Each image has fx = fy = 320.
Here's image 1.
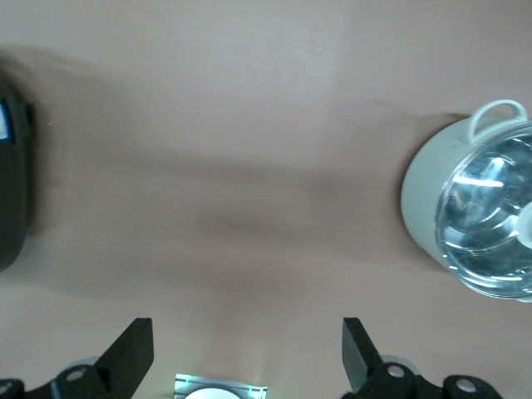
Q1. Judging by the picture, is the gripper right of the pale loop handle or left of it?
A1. left

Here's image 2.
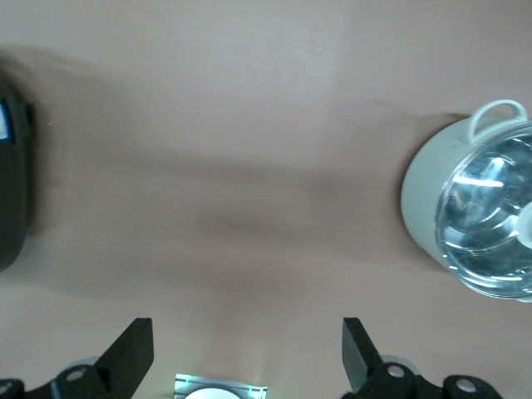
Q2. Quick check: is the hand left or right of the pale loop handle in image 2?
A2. left

